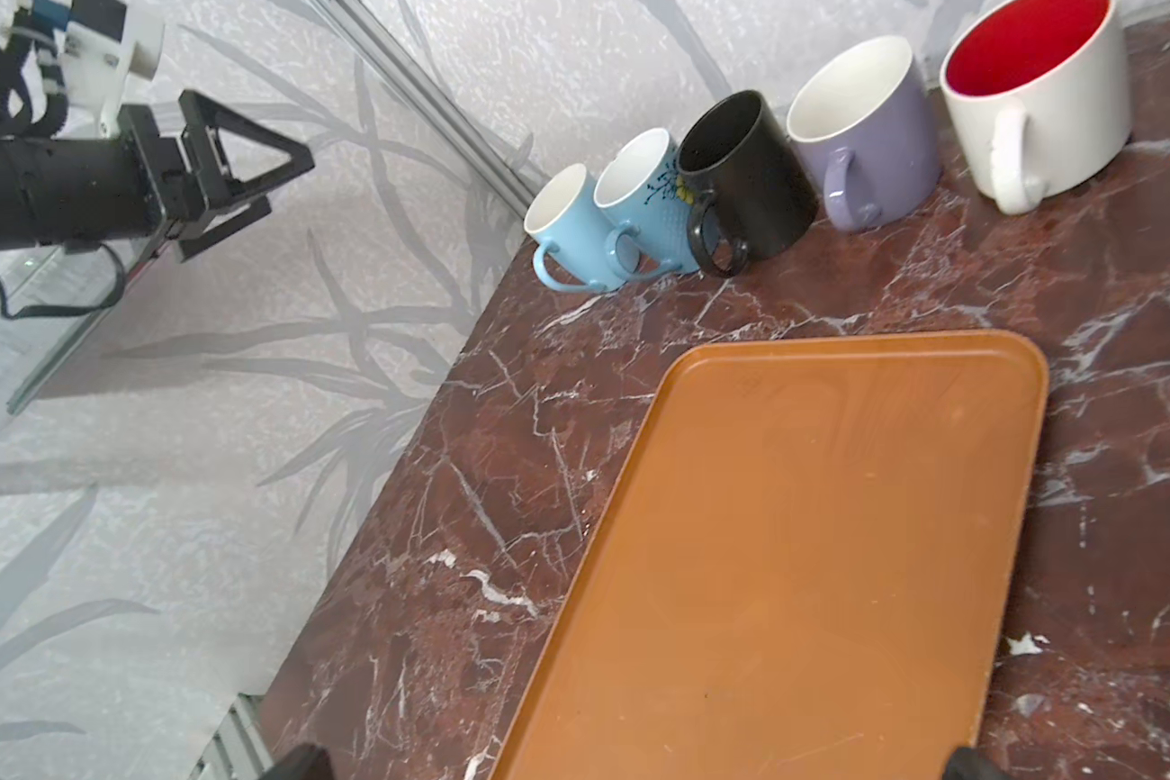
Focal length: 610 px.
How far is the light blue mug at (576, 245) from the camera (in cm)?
61.0
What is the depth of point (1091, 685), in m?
0.248
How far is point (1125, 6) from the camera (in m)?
0.426
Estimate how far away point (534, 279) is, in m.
0.801
